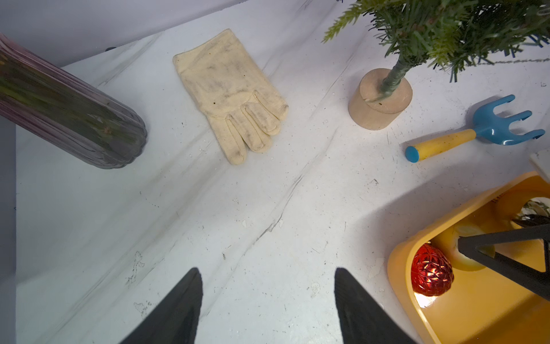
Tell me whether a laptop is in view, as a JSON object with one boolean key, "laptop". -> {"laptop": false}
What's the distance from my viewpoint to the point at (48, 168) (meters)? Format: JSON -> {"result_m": 0.336}
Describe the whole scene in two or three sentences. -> A white, marble-patterned surface holds a pale work glove, a small hand rake and an artificial evergreen on a round wooden base. A glass vase lies toward the upper left, and a yellow-orange container with a shiny red bauble inside sits at the lower right. Two dark gripper fingers reach in from the bottom edge.
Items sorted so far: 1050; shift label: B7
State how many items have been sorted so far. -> 1050 items
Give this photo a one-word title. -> Tabletop
